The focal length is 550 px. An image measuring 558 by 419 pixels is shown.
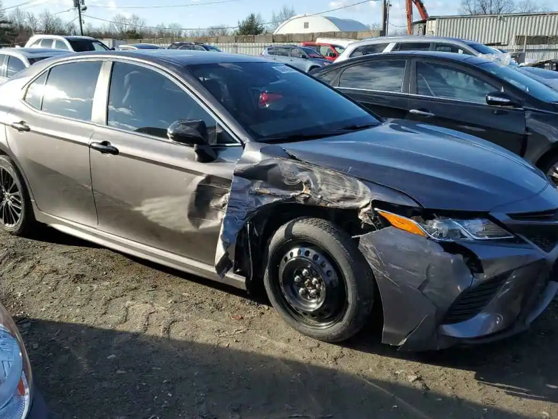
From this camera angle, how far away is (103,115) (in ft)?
13.0

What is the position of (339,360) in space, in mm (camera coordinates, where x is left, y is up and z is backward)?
(-334, -838, -3091)

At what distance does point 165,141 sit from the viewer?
3602 mm

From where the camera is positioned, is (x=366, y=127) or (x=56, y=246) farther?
(x=56, y=246)

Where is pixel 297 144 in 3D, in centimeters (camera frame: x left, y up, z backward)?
(-11, 40, -338)

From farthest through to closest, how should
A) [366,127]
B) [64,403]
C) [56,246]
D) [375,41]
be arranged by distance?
[375,41] > [56,246] > [366,127] > [64,403]

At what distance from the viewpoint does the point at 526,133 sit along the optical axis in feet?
19.0

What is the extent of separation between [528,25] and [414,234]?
40.4 metres

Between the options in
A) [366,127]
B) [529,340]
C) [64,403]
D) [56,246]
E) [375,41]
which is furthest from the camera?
[375,41]

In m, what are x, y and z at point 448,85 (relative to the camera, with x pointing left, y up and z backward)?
(-1.94, 1.42, -6.35)

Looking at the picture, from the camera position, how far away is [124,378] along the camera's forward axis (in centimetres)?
290

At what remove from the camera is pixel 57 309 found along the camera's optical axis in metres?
3.65

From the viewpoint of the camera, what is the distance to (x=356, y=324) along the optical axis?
304 centimetres

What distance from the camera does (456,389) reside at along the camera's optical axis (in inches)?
113

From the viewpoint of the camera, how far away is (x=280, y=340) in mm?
3296

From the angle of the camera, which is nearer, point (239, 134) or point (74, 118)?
point (239, 134)

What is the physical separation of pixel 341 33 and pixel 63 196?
121ft

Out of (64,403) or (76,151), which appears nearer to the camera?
(64,403)

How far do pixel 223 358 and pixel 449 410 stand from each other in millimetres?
1214

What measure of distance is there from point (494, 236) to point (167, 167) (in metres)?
1.98

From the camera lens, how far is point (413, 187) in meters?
2.87

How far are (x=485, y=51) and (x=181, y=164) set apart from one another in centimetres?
925

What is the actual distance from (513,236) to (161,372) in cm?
197
